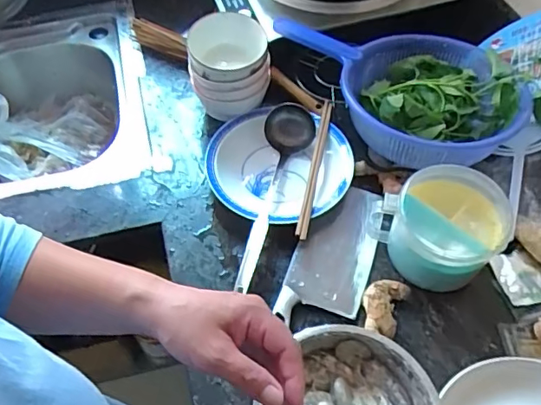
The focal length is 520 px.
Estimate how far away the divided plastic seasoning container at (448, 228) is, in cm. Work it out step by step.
Edges: (387, 233), (513, 233)
Actual size ≈ 15.0 cm
Size in pixels = 513 - 387 = 126 px
Depth = focal length * actual size / size in pixels = 520 * 15.0 / 126 = 61.9 cm
